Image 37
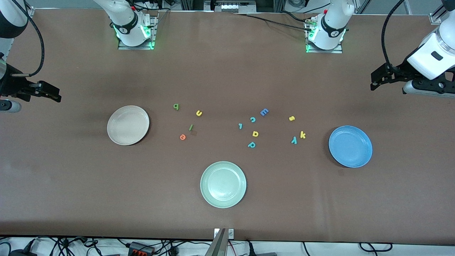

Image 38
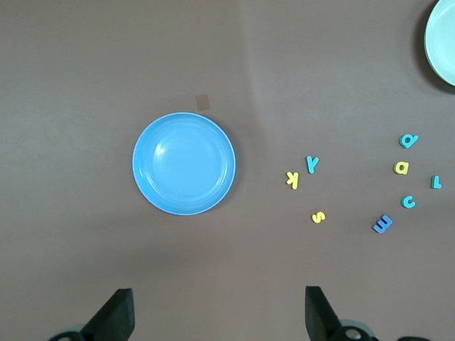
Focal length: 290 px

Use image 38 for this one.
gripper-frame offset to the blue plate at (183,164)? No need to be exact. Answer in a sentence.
The fingertips will meet the blue plate at (183,164) after a gripper-frame move of 100 mm left, 63 mm up and 419 mm forward.
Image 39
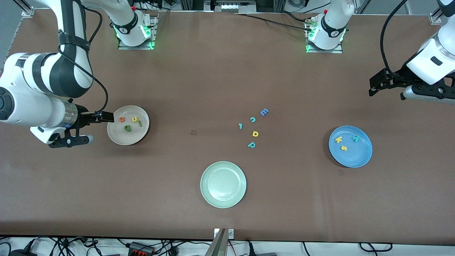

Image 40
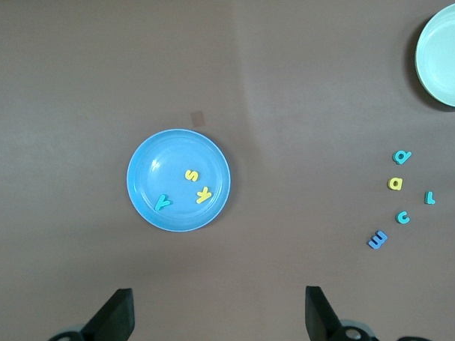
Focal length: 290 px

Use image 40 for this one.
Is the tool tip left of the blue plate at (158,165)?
No
